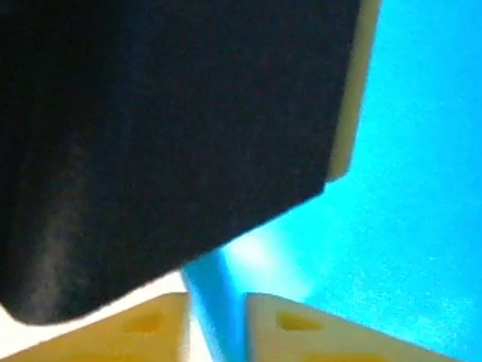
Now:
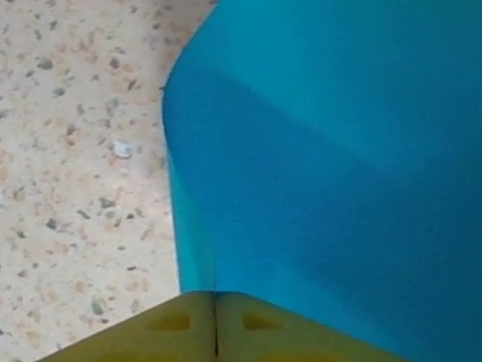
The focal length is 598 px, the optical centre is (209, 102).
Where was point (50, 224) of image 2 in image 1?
hidden
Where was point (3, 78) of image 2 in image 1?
hidden
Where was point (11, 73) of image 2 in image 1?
hidden
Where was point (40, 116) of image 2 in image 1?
hidden
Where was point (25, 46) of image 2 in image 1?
out of view
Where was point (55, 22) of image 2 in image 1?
out of view
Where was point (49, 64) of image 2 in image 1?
hidden
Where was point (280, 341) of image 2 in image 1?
on the gripper
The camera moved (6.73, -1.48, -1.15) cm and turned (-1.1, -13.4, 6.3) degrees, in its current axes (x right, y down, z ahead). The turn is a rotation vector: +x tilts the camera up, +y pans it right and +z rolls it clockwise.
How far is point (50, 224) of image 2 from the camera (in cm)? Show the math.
In image 1: hidden, so can't triangulate
Depth by eye: about 14.8 cm
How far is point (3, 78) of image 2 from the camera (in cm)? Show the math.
In image 1: hidden, so can't triangulate
Depth by eye: about 15.4 cm
